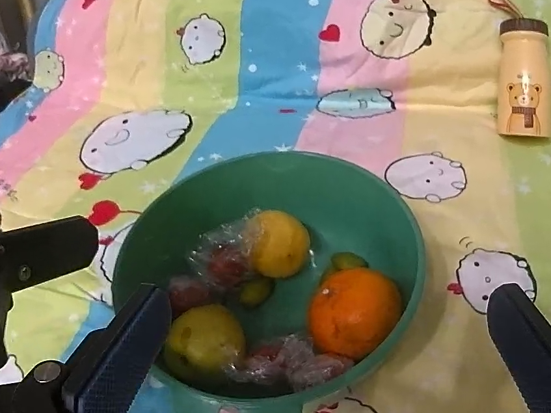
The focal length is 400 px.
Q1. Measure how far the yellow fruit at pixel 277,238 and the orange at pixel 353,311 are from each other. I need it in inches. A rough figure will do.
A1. 3 in

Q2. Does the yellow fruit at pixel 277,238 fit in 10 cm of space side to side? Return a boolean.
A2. true

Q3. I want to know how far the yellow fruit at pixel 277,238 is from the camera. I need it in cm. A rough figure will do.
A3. 29 cm

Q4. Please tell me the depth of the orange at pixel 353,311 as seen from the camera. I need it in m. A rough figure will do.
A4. 0.23 m

